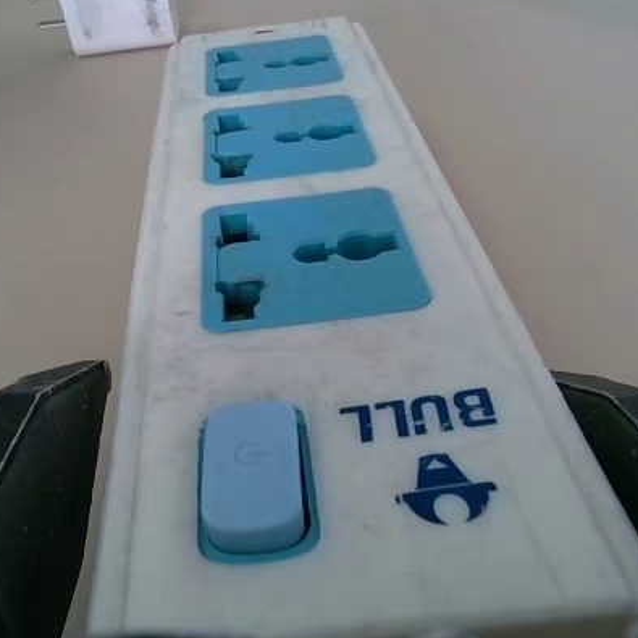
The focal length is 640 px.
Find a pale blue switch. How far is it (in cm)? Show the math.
Pixel: (251, 469)
Opposite edges: (244, 403), (255, 553)
Size in pixels = √((255 − 244)² + (553 − 403)²) = 150 px
True size ≈ 1.7 cm
Depth = focal length × true size ÷ size in pixels = 640 × 1.7 ÷ 150 = 7.3 cm
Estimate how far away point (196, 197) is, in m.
0.12
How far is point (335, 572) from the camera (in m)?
0.06
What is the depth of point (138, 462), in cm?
7.4
